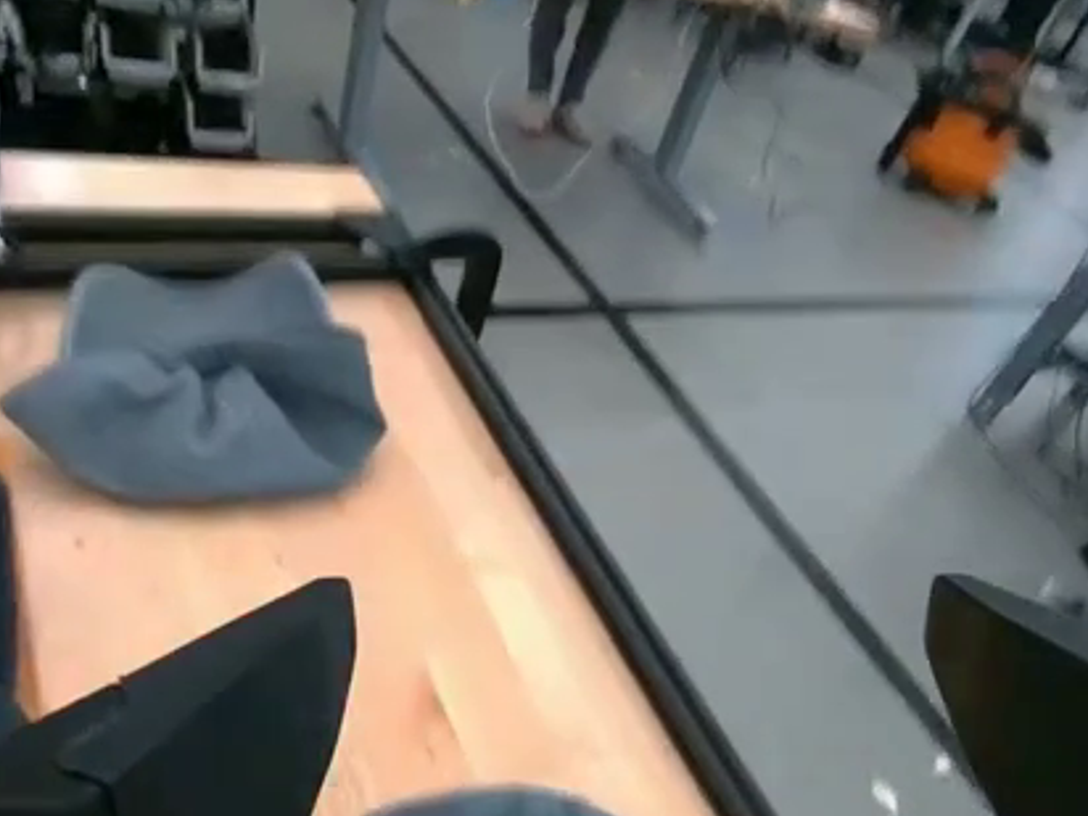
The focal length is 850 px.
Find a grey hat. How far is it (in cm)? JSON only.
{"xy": [199, 405], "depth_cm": 49.3}
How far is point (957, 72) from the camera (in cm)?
378.4
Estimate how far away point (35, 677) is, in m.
0.39
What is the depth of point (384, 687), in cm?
43.5
